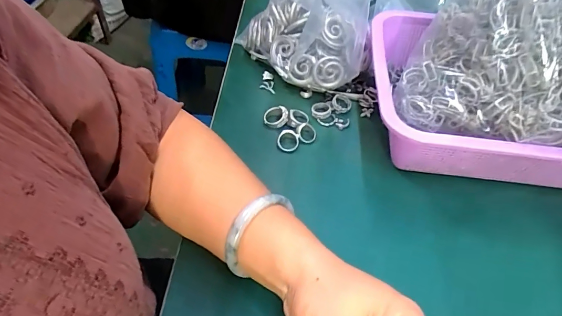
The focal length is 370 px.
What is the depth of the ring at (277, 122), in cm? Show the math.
Endpoints: (263, 116), (288, 116)
Real size ~ 2.9 cm
Size in pixels = 288 - 263 = 25 px
Depth = focal length * real size / size in pixels = 370 * 2.9 / 25 = 42.9 cm
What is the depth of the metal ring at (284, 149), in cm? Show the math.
Endpoints: (287, 129), (287, 152)
Real size ~ 2.6 cm
Size in pixels = 152 - 129 = 23 px
Depth = focal length * real size / size in pixels = 370 * 2.6 / 23 = 41.8 cm
